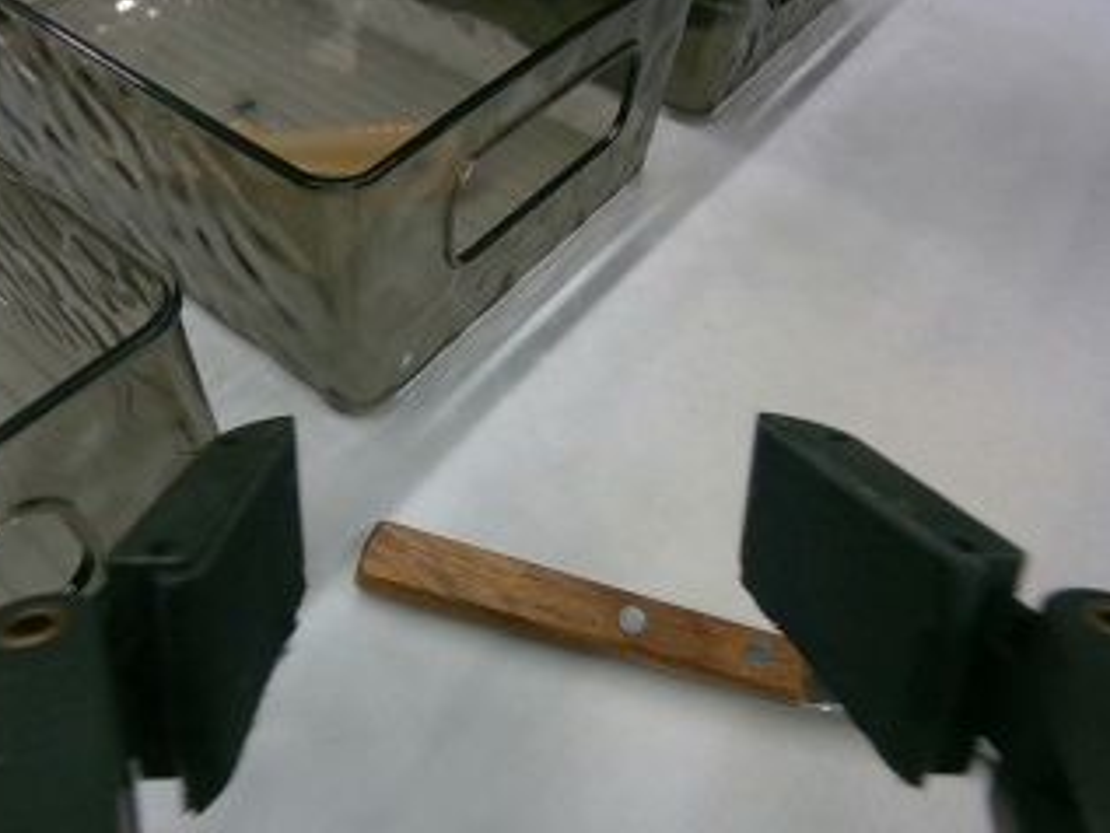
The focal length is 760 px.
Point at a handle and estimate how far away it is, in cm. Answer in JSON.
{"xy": [421, 568], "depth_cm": 17.0}
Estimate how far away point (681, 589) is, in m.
0.181
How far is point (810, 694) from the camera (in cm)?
15.8
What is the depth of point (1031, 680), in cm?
6.2
